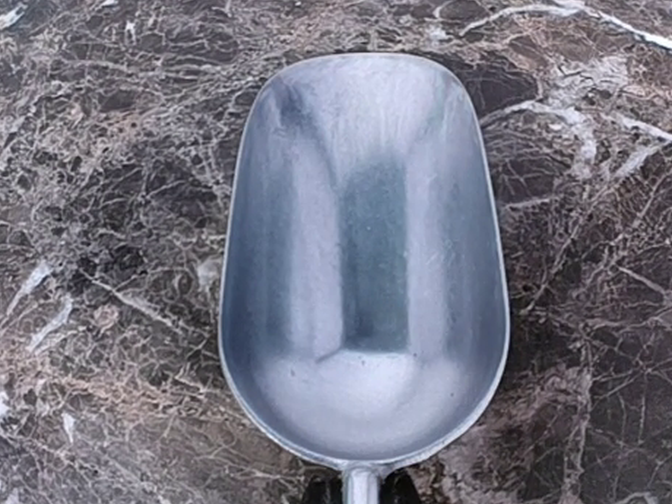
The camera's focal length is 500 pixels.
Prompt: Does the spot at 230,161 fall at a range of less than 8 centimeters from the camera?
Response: Nope.

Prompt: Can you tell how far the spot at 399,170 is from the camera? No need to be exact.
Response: 13 centimeters.

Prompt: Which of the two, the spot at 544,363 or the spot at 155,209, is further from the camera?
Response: The spot at 155,209.

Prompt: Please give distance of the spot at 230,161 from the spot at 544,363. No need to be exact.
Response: 11 centimeters.

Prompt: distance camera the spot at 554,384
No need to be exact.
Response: 12 centimeters.

